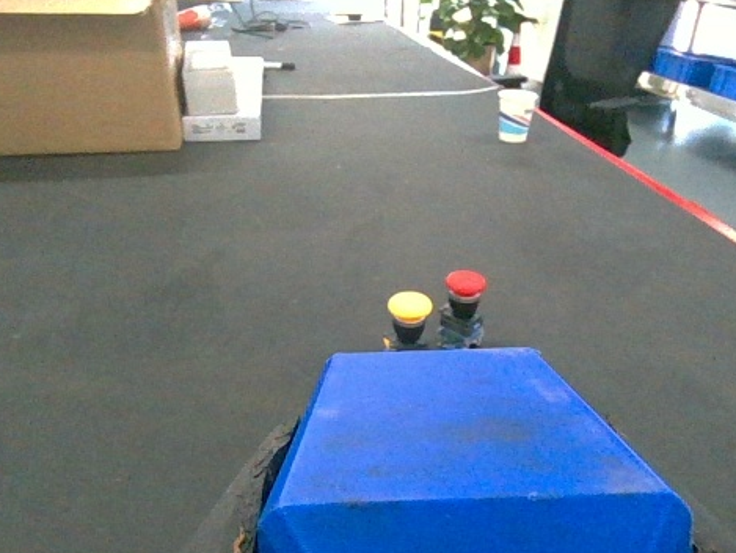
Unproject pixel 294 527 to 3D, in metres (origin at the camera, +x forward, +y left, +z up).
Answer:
(0.067, 0.008, -0.027)

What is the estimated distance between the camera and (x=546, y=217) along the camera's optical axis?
36.89 inches

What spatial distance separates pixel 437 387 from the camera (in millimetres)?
93

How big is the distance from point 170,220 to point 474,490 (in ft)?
2.933

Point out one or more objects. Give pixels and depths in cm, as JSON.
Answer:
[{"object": "blue moulded-plastic block", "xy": [471, 525], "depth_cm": 6.3}, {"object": "red-capped push button", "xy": [465, 302], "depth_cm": 59.5}, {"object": "yellow-capped push button", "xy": [411, 318], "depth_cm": 55.3}]

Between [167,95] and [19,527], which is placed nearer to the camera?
[19,527]

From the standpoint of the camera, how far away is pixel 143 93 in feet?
3.575

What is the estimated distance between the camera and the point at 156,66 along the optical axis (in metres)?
1.074

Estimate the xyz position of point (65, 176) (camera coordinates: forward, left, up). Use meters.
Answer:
(1.041, 0.482, 0.158)

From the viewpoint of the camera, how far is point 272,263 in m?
0.801

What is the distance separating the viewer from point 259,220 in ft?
2.976

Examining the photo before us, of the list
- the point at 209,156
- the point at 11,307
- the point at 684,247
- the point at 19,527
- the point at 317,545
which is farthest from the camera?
the point at 209,156

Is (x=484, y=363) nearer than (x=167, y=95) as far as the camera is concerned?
Yes

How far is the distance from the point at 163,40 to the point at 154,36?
1.6 cm

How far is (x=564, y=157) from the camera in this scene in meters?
1.171

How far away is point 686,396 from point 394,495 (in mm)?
595

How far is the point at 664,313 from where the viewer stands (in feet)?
2.317

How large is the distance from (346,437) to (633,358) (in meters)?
0.616
